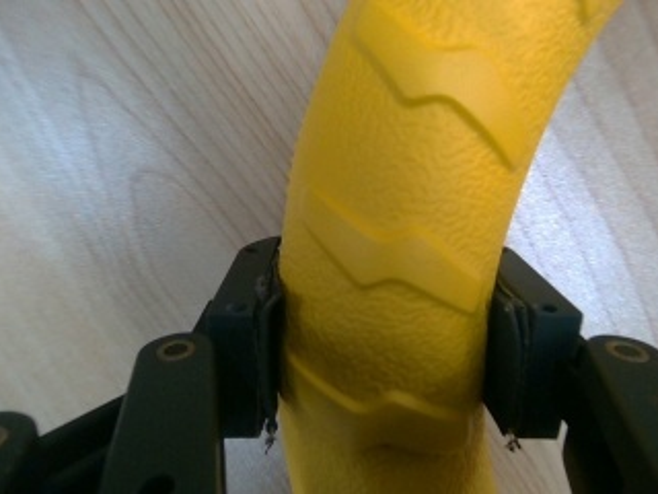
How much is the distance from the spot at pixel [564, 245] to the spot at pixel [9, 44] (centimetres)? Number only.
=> 15.1
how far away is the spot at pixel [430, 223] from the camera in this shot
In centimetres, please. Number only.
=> 6.0
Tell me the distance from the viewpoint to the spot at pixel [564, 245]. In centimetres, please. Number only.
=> 11.3
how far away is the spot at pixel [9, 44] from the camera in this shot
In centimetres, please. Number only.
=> 11.5
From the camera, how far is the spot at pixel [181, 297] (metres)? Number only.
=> 0.122
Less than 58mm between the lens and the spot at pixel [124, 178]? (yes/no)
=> No.
